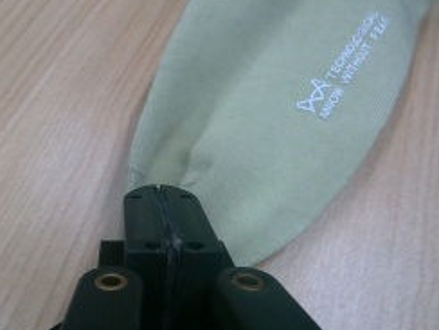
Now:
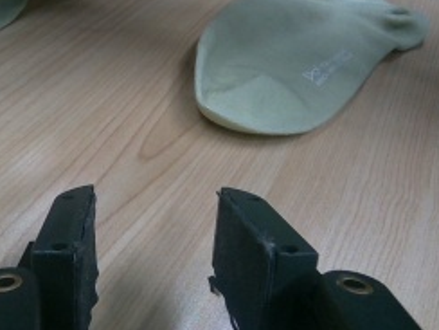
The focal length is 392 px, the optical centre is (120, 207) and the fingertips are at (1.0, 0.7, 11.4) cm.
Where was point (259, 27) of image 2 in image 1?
[227, 47]
